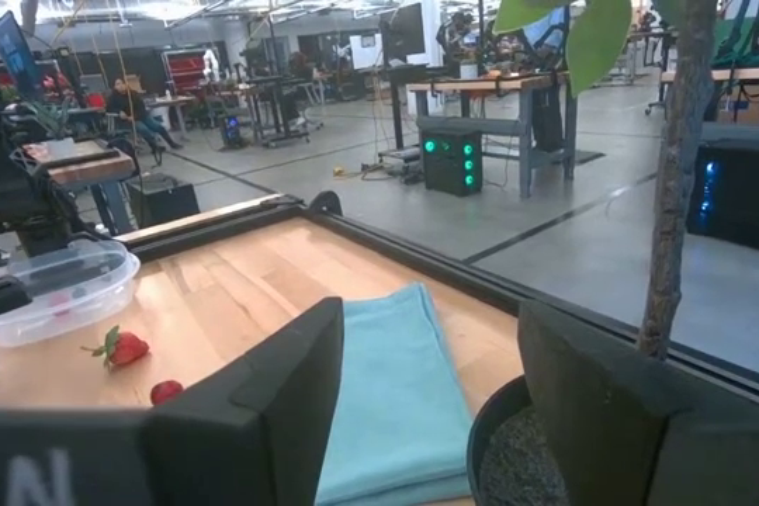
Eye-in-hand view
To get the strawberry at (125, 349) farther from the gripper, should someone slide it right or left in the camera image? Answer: Left.
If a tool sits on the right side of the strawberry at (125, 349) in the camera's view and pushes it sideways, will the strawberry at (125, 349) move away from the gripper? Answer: Yes.
